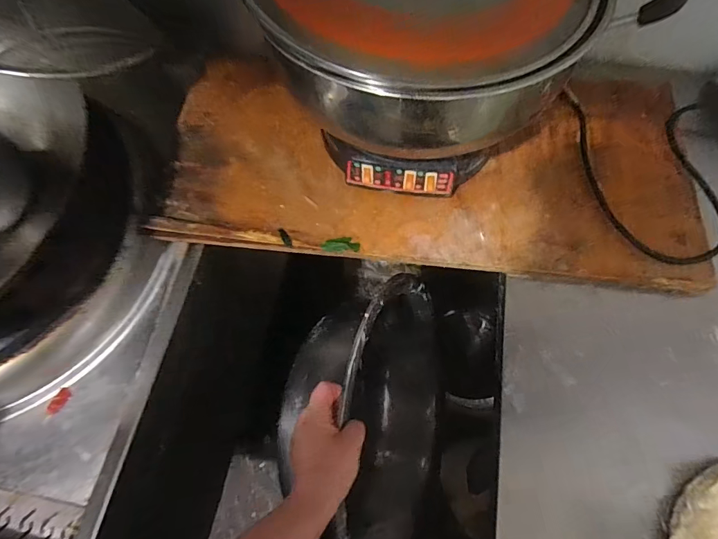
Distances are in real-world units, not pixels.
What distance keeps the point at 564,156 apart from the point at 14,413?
2.552ft

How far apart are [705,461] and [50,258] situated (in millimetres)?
718

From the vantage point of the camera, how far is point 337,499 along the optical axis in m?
0.353

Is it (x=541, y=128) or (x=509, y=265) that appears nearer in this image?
(x=509, y=265)

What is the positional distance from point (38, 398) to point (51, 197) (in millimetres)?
265

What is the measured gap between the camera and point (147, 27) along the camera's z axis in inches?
24.29

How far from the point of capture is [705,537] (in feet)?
1.227

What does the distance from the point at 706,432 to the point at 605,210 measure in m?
0.277

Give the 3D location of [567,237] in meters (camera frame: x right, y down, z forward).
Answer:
(0.265, -0.041, 0.521)

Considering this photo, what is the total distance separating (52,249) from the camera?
1.377ft

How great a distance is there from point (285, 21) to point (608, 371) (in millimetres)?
504

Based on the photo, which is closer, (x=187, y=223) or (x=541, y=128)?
(x=187, y=223)

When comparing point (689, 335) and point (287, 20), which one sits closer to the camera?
point (287, 20)

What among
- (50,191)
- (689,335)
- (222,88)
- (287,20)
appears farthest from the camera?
(222,88)

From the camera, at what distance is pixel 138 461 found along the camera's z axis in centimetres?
47.7

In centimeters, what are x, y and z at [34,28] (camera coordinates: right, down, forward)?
(-39.5, -29.4, 50.7)

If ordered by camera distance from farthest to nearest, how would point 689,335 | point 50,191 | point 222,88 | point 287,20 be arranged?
1. point 222,88
2. point 50,191
3. point 689,335
4. point 287,20

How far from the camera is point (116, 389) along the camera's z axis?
0.515 metres

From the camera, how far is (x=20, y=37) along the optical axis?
0.494m

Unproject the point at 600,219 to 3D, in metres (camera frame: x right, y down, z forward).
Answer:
(0.311, -0.064, 0.529)

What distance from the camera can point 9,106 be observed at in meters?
0.515

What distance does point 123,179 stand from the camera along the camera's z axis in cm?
56.0

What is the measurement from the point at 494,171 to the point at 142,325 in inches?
20.45
